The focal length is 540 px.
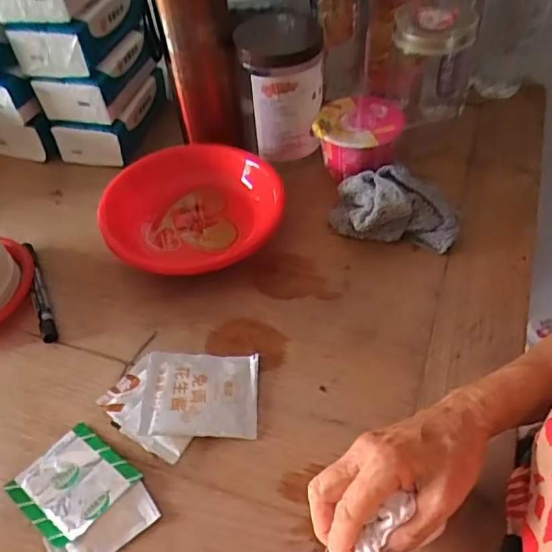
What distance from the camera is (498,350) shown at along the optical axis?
1.584 feet

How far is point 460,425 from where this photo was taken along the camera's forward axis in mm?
340

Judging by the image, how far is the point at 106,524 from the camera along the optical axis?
1.297 ft

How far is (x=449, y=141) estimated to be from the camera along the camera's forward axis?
2.198ft

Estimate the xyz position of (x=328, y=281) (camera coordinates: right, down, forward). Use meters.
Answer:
(0.053, 0.005, 0.541)

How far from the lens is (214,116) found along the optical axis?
0.68m

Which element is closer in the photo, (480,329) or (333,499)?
(333,499)

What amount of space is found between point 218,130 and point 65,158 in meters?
0.20

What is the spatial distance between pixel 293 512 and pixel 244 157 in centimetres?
36.5

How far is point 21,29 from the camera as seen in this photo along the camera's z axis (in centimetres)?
56.9

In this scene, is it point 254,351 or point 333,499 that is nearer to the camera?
point 333,499

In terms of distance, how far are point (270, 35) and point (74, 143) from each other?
0.28 metres

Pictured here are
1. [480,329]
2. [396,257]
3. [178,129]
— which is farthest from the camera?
[178,129]

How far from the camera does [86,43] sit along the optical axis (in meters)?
0.57

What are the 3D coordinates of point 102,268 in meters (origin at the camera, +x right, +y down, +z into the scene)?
(-0.185, -0.008, 0.573)

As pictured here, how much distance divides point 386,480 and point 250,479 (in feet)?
0.45

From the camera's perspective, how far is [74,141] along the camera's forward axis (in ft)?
2.14

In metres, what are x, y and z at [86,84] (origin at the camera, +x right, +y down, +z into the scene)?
(-0.210, -0.213, 0.597)

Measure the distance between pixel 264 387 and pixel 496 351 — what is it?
0.21 m

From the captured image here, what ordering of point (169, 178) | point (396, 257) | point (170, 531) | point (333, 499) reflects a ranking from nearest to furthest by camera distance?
point (333, 499), point (170, 531), point (396, 257), point (169, 178)

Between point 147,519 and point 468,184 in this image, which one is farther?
point 468,184

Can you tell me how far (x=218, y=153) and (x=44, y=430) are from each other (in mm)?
335

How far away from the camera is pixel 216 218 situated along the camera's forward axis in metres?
0.60
